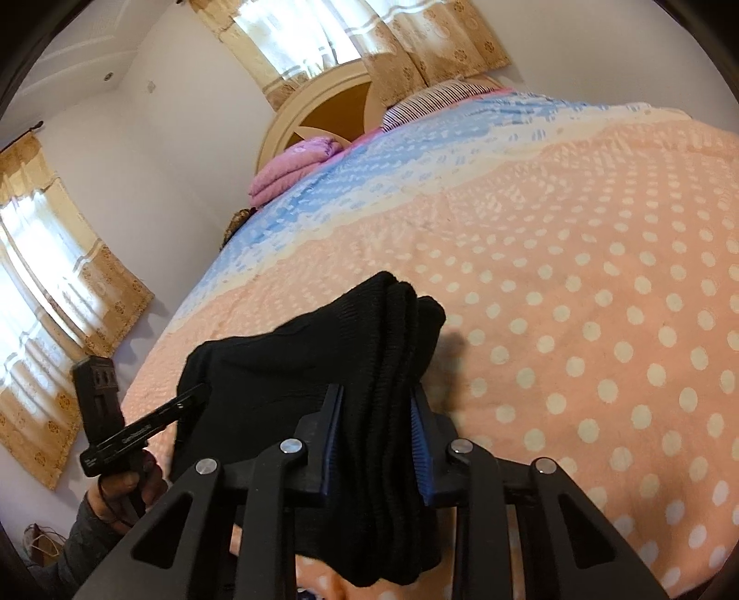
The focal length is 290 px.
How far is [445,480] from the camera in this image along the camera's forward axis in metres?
0.07

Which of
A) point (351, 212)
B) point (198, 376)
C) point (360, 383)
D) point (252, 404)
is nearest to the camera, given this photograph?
point (360, 383)

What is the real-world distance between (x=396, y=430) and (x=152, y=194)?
2516 millimetres

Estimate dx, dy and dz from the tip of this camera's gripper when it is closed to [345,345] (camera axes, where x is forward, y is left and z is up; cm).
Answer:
(0.3, 1.3, 2.4)

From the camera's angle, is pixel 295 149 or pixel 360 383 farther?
pixel 295 149

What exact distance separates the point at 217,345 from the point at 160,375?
484 millimetres

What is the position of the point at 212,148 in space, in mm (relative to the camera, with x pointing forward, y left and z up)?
(1694, 1257, 1356)

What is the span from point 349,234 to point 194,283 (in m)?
1.99

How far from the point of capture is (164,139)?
5.180ft

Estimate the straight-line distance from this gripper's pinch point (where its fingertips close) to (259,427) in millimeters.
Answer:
84

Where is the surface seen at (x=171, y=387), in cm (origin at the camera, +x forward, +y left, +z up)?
(43.5, 38.3, -13.2)

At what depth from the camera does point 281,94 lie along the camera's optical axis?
138.6cm

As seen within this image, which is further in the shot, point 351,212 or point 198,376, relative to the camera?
point 351,212

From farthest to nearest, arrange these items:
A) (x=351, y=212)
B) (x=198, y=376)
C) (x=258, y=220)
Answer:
(x=258, y=220)
(x=351, y=212)
(x=198, y=376)

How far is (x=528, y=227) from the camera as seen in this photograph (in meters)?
0.18

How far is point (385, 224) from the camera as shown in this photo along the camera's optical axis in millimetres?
353

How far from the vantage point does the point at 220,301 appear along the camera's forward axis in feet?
1.95

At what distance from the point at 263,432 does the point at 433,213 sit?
272 millimetres

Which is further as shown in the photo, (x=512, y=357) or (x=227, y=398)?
(x=227, y=398)

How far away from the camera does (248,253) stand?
73.8cm

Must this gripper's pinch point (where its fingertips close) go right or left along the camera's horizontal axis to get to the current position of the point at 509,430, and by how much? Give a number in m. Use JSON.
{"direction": "right", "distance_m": 0.060}

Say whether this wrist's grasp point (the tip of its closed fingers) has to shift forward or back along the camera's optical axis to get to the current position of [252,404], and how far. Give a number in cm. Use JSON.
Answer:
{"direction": "forward", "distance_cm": 4.4}

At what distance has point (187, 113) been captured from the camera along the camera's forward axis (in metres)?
1.45

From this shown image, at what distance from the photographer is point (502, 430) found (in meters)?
0.11

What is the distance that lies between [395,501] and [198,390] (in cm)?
22.3

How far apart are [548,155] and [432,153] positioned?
0.31m

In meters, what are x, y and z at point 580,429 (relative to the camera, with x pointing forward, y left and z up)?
(0.086, -0.085, -0.045)
